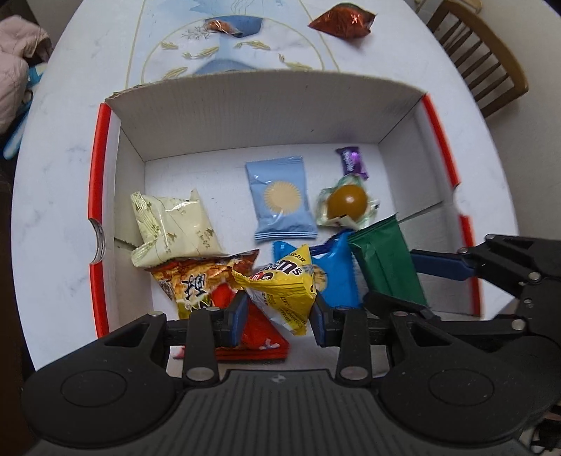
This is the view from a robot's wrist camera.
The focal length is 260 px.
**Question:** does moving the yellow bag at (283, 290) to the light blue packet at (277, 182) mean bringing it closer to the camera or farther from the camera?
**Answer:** farther

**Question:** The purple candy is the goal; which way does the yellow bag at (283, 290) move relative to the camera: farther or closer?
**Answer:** farther

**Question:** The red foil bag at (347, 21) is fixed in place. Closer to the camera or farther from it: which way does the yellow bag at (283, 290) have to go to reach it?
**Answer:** farther

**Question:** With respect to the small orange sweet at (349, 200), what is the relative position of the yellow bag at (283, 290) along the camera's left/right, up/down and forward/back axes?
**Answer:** left by 6.7 centimetres / down by 6.1 centimetres / back by 11.4 centimetres

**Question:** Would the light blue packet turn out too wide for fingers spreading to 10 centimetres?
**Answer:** no

